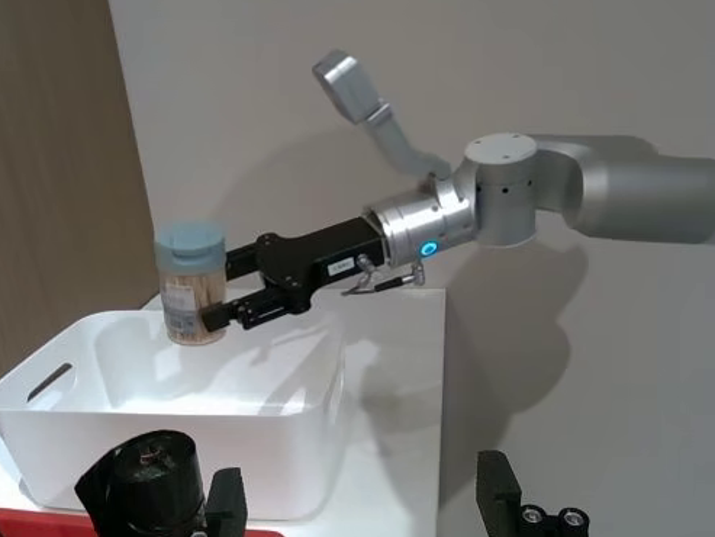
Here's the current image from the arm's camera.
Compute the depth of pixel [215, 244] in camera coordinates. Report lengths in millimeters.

It's roughly 398mm from the lens.

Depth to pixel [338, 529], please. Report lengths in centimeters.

The depth is 46.5cm.

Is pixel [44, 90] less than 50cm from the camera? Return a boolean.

false

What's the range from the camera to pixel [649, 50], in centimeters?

Depth: 78.1cm.

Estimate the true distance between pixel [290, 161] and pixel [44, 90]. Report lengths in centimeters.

The distance is about 34.7cm.

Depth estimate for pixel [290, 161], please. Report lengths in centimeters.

Approximately 88.9cm.

